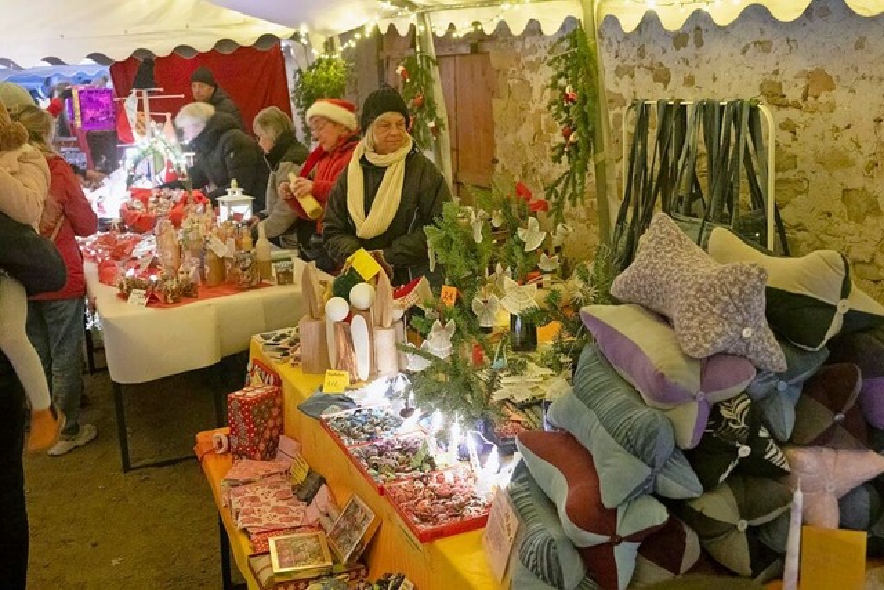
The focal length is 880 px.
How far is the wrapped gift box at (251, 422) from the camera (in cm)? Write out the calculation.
Edges: (256, 385), (256, 460)
True size: about 23.4 cm
Size in the image = 460 - 385 = 75 px
Depth = focal length * true size / size in the image = 880 * 23.4 / 75 = 274.6 cm
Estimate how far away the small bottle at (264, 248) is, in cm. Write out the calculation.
Edges: (260, 222), (265, 282)
True size: about 28.0 cm
Size in the image = sqrt((265 - 260)^2 + (282 - 222)^2) = 60 px
Depth = focal length * true size / size in the image = 880 * 28.0 / 60 = 410.7 cm
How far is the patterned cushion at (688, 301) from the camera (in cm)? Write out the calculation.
Edges: (617, 275), (786, 367)
True size: about 30.2 cm
Size in the image = sqrt((786 - 617)^2 + (367 - 275)^2) = 192 px
Depth = focal length * true size / size in the image = 880 * 30.2 / 192 = 138.4 cm
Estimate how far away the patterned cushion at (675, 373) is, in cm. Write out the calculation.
Edges: (581, 309), (703, 431)
True size: about 27.4 cm
Size in the image = sqrt((703 - 581)^2 + (431 - 309)^2) = 173 px
Depth = focal length * true size / size in the image = 880 * 27.4 / 173 = 139.4 cm
